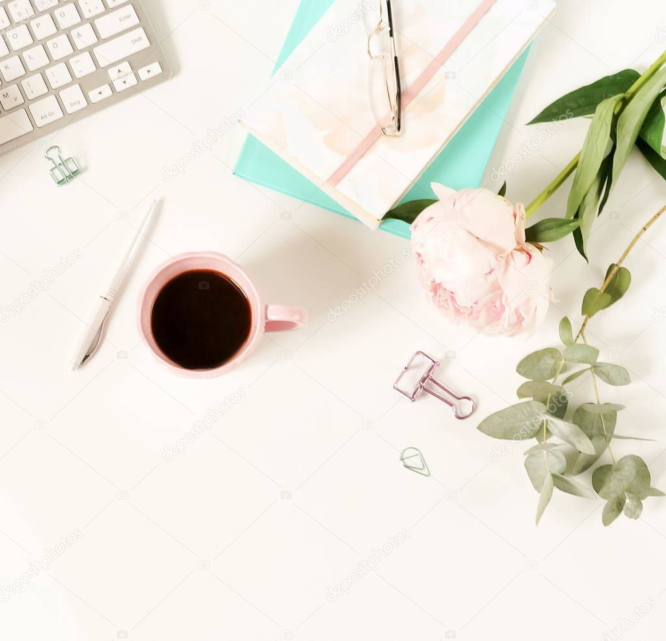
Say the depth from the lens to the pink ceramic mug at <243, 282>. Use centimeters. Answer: 63 cm
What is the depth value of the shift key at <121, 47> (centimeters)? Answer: 67 cm
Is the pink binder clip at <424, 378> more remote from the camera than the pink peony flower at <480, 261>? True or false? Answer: True
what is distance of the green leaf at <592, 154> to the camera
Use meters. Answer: 0.63 m
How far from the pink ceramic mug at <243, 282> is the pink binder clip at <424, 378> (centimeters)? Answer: 16 cm
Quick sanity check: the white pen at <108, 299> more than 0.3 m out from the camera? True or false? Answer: True
